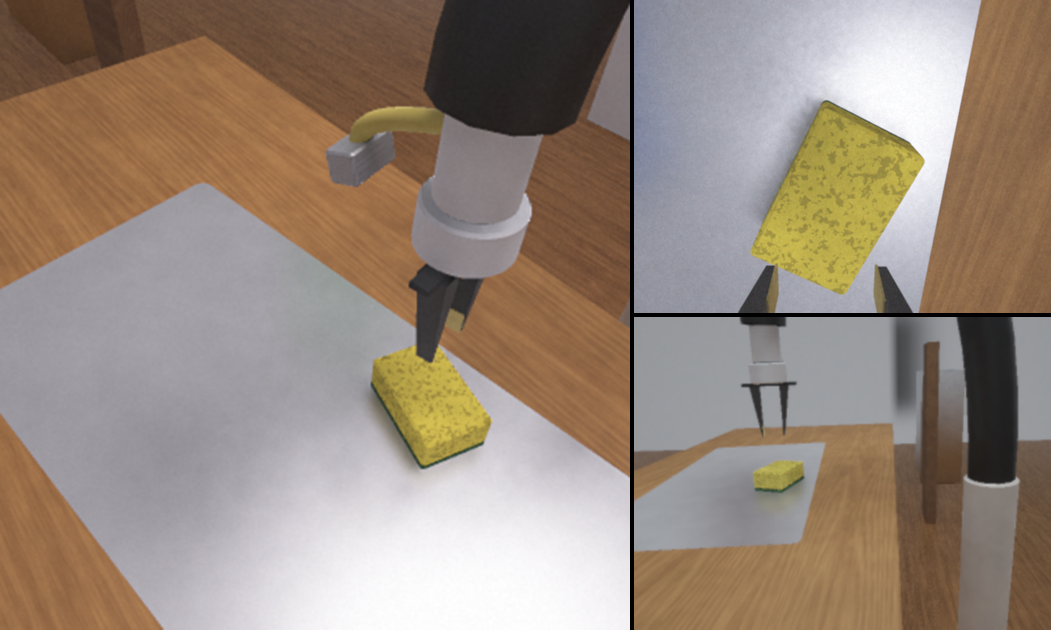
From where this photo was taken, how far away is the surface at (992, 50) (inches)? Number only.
8.1
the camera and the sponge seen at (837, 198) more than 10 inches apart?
Nope.
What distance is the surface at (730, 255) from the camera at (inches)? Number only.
9.4
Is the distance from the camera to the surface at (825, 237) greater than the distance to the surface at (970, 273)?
Nope.
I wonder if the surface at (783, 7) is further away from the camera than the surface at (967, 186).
Nope.
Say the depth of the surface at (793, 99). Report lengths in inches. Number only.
8.3
